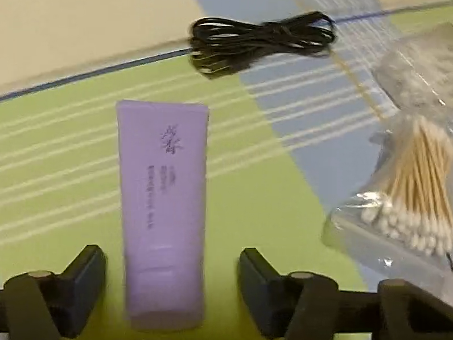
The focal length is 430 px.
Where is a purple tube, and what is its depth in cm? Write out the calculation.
Location: (155, 248)
Opposite edges: (122, 215), (204, 217)
Size in the image = sqrt((204 - 122)^2 + (217 - 215)^2) = 82 px
Real size: about 2.9 cm
Depth = focal length * real size / size in the image = 430 * 2.9 / 82 = 15.2 cm
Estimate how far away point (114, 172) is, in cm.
18.7
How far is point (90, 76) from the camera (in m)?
0.212
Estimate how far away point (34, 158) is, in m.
0.186
